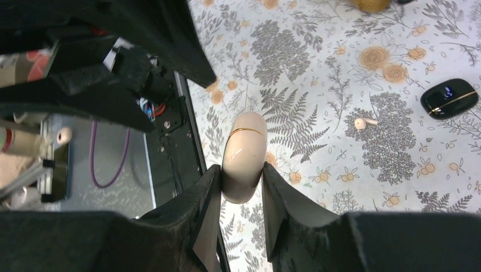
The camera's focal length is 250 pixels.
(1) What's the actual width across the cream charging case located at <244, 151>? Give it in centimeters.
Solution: About 2.2 centimeters
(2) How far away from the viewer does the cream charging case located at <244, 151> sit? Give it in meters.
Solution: About 0.127 meters
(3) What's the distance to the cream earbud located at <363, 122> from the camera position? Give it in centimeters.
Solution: About 34.9 centimeters
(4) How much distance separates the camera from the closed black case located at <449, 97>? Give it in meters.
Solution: About 0.300 meters
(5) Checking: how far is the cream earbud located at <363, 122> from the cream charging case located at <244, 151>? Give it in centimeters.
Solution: About 28.2 centimeters
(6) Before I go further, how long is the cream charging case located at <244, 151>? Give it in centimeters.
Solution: About 5.5 centimeters
